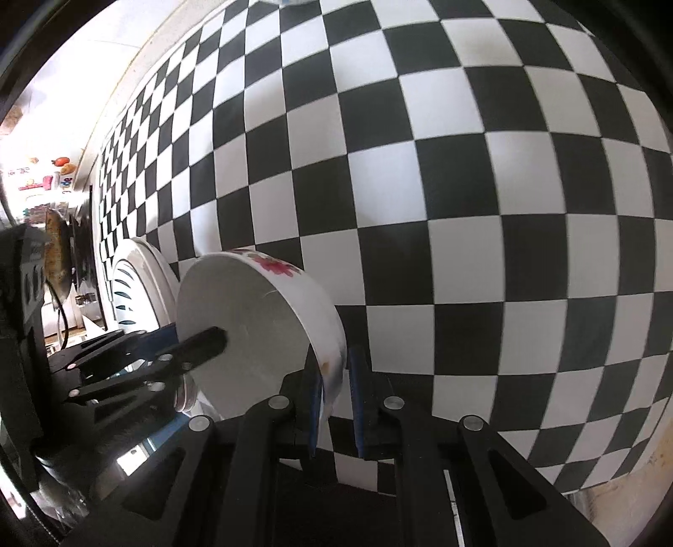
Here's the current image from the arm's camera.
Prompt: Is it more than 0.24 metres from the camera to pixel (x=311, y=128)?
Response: no

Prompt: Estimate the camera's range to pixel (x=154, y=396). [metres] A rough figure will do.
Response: ~0.10 metres

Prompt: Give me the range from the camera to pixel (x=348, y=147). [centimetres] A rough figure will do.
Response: ~14 centimetres

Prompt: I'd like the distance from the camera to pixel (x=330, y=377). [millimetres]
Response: ~104 millimetres

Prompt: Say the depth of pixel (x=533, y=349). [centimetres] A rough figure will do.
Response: ~11 centimetres

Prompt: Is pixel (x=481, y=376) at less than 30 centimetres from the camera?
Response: yes

